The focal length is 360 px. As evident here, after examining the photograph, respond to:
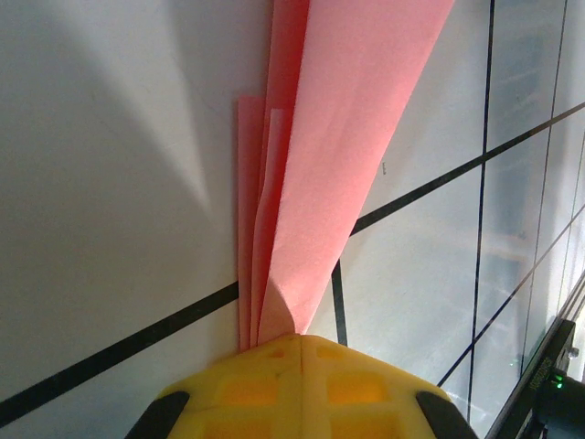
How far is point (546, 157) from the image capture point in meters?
0.224

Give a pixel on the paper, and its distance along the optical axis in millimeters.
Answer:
(338,137), 82 millimeters

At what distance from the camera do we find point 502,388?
25.4cm

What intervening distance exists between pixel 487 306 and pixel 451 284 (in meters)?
0.060

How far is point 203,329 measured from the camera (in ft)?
0.246

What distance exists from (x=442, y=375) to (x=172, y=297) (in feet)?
0.499

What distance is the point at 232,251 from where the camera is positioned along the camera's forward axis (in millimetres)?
76

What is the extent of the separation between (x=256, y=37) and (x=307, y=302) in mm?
60

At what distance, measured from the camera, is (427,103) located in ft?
0.385

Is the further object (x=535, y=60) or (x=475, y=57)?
(x=535, y=60)

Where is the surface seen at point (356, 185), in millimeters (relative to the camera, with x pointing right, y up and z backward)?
(16, 9, -90)

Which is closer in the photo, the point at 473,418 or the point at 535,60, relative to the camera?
the point at 535,60

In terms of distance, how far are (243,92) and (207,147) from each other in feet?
0.044

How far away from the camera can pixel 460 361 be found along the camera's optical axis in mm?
185

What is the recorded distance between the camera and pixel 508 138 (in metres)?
0.173

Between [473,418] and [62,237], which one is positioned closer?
[62,237]

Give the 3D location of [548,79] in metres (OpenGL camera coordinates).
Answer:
(0.143, 0.079, -0.198)

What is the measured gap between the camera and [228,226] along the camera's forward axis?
0.074m
